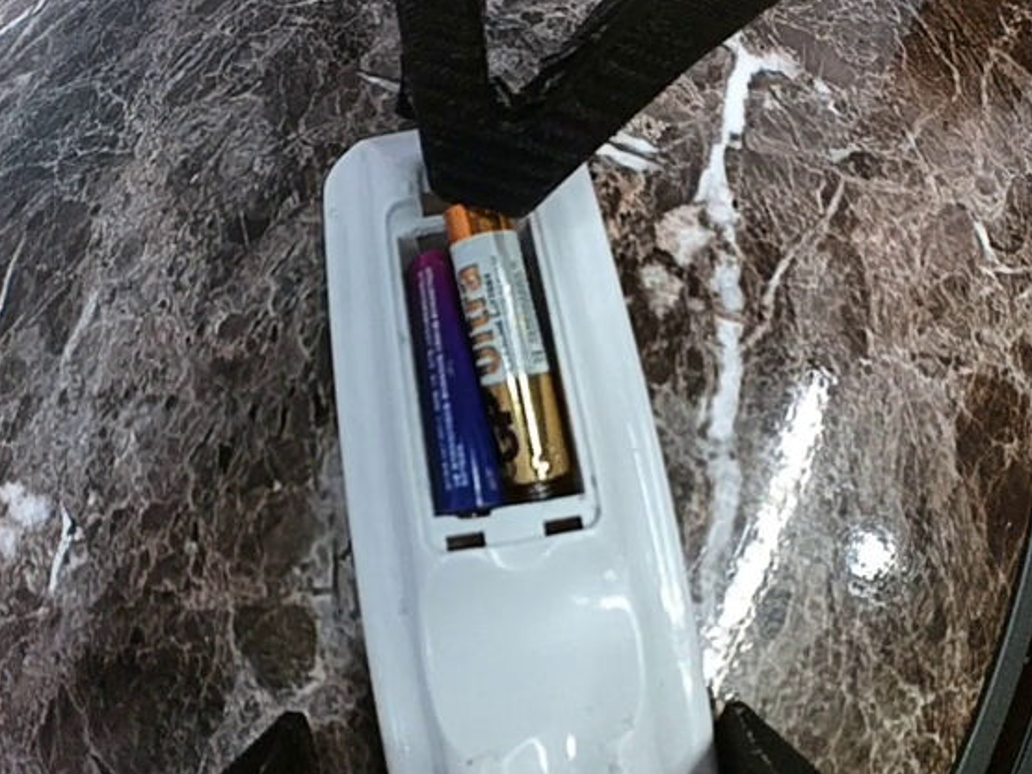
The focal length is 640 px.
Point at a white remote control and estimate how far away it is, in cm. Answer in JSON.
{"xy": [536, 704], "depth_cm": 7.9}
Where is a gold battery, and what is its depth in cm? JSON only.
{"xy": [521, 376], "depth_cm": 9.2}
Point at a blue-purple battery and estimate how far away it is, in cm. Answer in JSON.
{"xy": [449, 395], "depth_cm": 9.2}
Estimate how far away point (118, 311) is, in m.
0.12
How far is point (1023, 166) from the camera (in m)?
0.13
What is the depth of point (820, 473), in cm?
10.8
